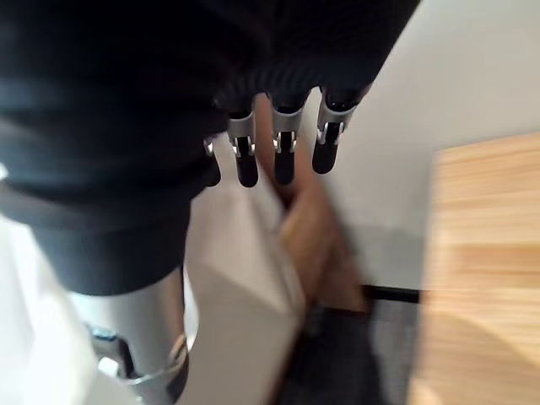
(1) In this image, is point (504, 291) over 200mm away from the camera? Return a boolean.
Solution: true
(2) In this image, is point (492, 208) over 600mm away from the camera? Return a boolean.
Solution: false
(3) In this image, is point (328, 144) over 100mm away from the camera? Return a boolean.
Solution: true
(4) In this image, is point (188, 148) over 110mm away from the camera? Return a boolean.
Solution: false
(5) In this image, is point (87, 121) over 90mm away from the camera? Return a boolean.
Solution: false
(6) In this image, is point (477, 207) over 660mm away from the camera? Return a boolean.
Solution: false
